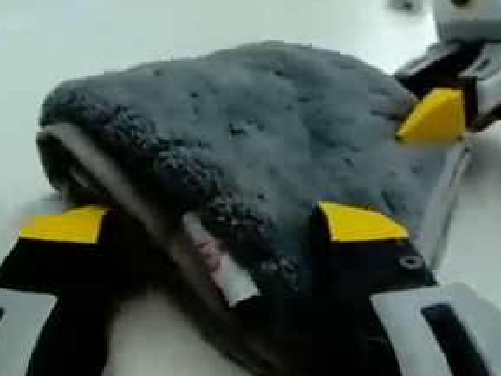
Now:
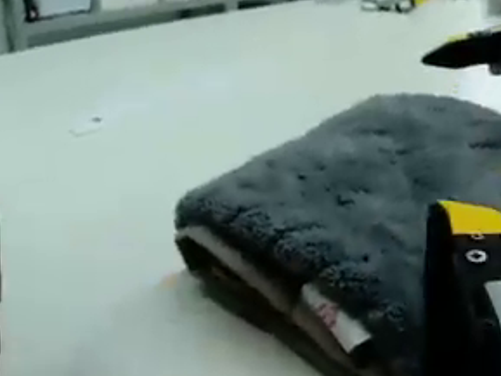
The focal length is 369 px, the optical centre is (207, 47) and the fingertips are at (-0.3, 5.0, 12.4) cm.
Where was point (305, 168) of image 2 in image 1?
[197, 87]
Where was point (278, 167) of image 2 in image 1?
[166, 77]
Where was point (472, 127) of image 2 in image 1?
[375, 94]
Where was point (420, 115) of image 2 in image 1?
[323, 67]
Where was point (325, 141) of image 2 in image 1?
[219, 67]
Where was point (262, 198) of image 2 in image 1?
[146, 103]
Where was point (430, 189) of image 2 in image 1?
[326, 144]
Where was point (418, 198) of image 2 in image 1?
[314, 151]
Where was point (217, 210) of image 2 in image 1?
[92, 105]
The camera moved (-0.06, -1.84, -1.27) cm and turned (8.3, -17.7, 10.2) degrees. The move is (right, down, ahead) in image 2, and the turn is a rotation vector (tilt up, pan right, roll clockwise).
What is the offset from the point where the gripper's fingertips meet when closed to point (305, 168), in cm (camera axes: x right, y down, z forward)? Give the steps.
Same point in image 1: (197, 87)
Lens distortion: too large to triangulate
Estimated depth ≈ 14.9 cm
Right of the camera ≈ 4.3 cm
Down from the camera ≈ 5.2 cm
Offset = (right, down, depth) - fingertips = (4.3, 5.2, 14.9) - (-0.3, 5.0, 12.4) = (4.6, 0.2, 2.5) cm
Between the fingers? no
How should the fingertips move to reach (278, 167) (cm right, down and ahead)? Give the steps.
Same point in image 1: (166, 77)
Lens distortion: too large to triangulate
Estimated depth ≈ 15.2 cm
Right of the camera ≈ 3.1 cm
Down from the camera ≈ 5.2 cm
Offset = (right, down, depth) - fingertips = (3.1, 5.2, 15.2) - (-0.3, 5.0, 12.4) = (3.4, 0.2, 2.8) cm
Between the fingers? no
